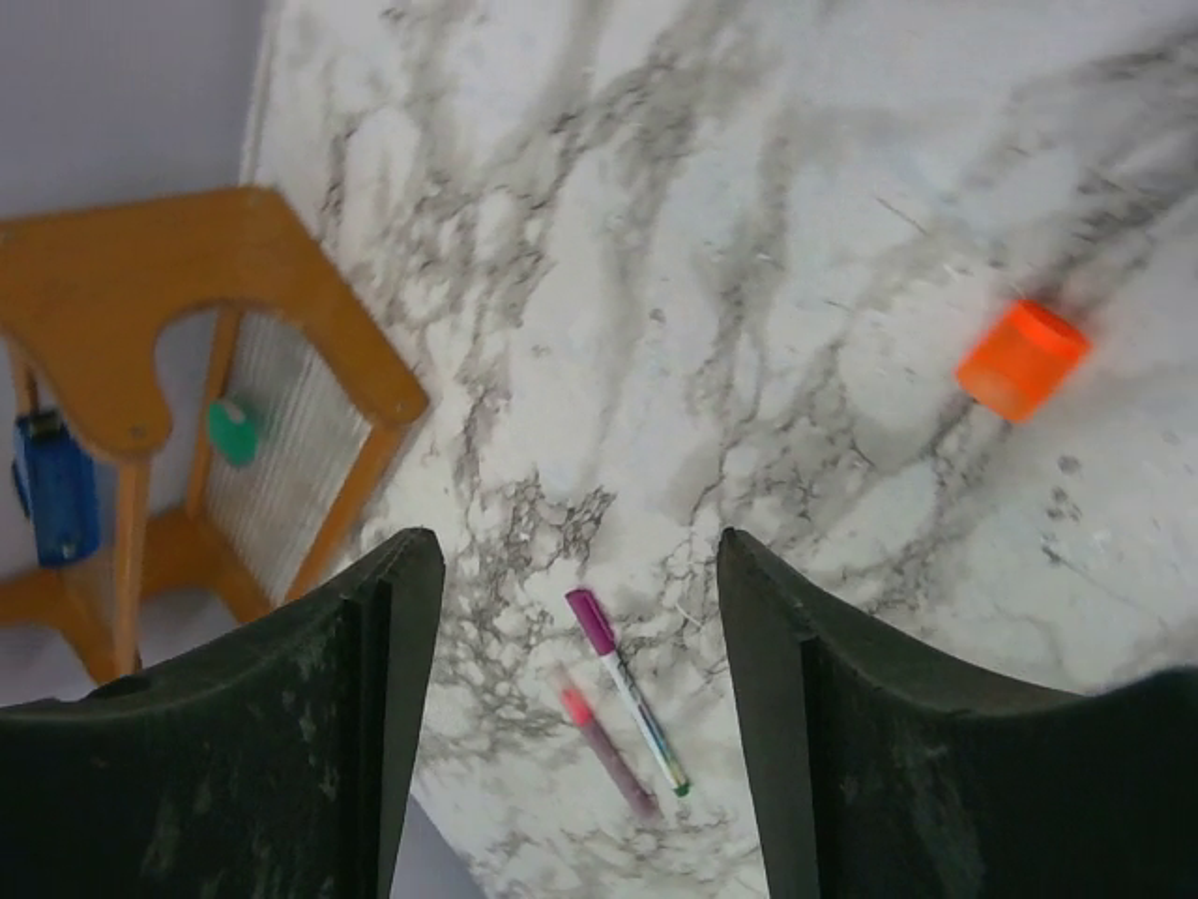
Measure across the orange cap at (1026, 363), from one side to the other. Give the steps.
Real span ~ 2.6 cm
Opposite edges: (988, 331), (1055, 388)
Span in the image = sqrt((1055 - 988)**2 + (388 - 331)**2) = 88 px
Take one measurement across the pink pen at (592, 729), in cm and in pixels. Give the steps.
Real span ~ 11.2 cm
Opposite edges: (555, 675), (651, 815)
Span in the image = sqrt((651 - 555)**2 + (815 - 675)**2) = 170 px
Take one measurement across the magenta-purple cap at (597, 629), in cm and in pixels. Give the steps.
Real span ~ 4.4 cm
Opposite edges: (575, 588), (610, 652)
Span in the image = sqrt((610 - 575)**2 + (652 - 588)**2) = 73 px
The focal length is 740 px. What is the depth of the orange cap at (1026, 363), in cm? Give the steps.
Distance = focal length * real span / span in the image = 740 * 2.6 / 88 = 21.9 cm
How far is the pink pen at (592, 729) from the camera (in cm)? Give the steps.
Distance = focal length * real span / span in the image = 740 * 11.2 / 170 = 48.8 cm
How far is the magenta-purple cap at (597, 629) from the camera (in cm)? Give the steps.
Distance = focal length * real span / span in the image = 740 * 4.4 / 73 = 44.6 cm
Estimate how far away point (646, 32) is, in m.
0.273
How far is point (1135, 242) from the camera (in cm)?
20.4
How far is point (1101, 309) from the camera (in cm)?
21.6
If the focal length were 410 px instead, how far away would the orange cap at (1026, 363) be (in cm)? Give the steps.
Distance = focal length * real span / span in the image = 410 * 2.6 / 88 = 12.1 cm
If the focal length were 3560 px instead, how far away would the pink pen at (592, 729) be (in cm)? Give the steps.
Distance = focal length * real span / span in the image = 3560 * 11.2 / 170 = 234.5 cm
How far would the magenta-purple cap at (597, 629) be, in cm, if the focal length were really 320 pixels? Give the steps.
Distance = focal length * real span / span in the image = 320 * 4.4 / 73 = 19.3 cm
